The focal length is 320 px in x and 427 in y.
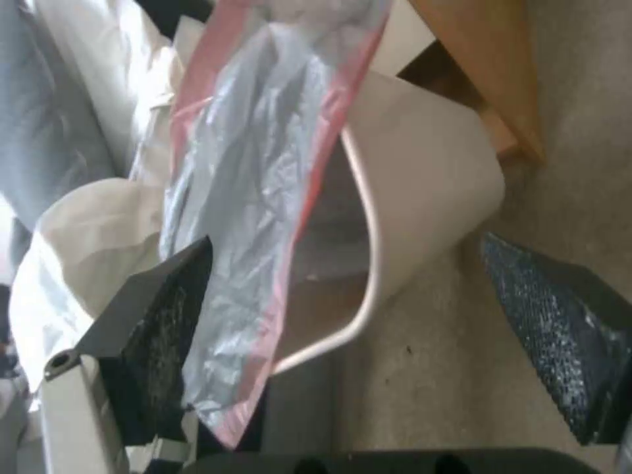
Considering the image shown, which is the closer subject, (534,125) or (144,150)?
(534,125)

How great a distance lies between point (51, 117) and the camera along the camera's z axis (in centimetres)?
59.2

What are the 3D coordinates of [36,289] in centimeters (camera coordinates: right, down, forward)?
(-36.0, 5.1, 40.7)

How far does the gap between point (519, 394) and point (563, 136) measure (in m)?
0.31

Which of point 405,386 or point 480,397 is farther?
point 405,386

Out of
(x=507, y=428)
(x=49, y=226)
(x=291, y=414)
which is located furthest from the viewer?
(x=291, y=414)

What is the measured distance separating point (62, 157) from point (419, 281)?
2.368ft

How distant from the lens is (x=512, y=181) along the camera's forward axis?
55.8 cm

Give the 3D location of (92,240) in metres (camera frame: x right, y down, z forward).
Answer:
(-0.304, 0.003, 0.431)

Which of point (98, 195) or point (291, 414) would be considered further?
point (291, 414)

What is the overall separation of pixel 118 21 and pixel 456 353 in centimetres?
83.0

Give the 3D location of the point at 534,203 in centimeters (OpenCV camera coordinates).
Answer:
(35.9, -4.1, 52.0)

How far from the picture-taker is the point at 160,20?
0.72m

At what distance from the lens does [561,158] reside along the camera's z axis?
0.50 meters

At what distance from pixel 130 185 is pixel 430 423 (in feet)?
1.99

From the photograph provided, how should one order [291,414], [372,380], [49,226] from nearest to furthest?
[49,226] < [291,414] < [372,380]

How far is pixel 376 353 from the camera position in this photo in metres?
0.72

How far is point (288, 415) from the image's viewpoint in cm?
60.0

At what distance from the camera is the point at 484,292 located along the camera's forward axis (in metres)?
0.56

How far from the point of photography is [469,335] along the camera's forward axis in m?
0.57

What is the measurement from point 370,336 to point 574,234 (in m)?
0.42

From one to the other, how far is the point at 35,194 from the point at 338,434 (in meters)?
0.71

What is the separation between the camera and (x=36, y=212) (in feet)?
2.02
